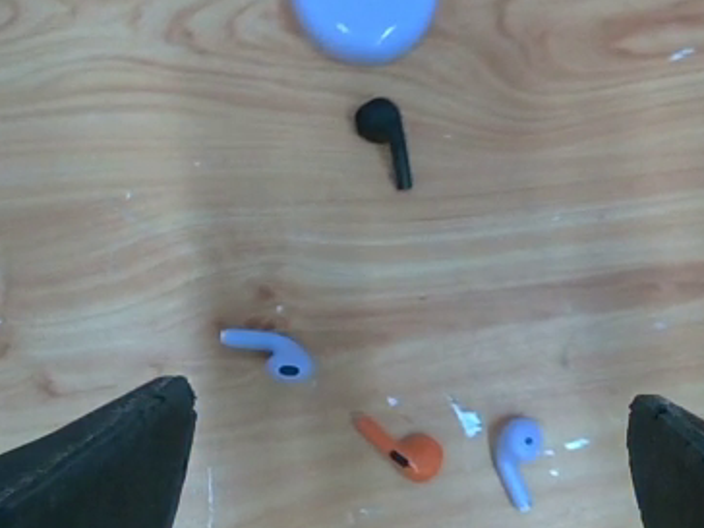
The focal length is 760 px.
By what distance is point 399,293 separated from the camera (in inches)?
10.55

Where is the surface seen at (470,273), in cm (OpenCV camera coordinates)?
(4.3, 0.4, 27.0)

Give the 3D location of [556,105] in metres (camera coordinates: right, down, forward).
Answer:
(0.075, -0.058, 0.277)

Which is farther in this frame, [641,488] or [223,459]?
[223,459]

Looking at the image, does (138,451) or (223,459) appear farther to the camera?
(223,459)

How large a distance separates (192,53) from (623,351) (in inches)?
7.36

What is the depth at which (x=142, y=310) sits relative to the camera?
0.261 meters

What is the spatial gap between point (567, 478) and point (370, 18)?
176 mm

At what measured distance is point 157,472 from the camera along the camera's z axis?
5.22 inches

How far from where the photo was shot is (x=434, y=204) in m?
0.271

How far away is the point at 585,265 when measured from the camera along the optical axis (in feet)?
0.898

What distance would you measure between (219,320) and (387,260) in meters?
0.062

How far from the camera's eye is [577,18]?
0.917 ft

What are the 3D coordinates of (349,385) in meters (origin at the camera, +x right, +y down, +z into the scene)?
(-0.001, 0.043, 0.265)

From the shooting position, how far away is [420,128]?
27.2cm

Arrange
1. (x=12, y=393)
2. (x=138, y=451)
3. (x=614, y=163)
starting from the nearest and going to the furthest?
(x=138, y=451) → (x=12, y=393) → (x=614, y=163)

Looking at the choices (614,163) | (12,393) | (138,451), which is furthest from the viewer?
(614,163)

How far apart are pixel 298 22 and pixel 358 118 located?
0.135 feet

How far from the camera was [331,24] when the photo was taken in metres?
0.254

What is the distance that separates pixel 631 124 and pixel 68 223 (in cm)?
20.3

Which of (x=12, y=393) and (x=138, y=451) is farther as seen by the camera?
(x=12, y=393)

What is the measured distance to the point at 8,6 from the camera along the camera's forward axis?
0.264 metres

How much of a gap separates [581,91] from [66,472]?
23.4 centimetres
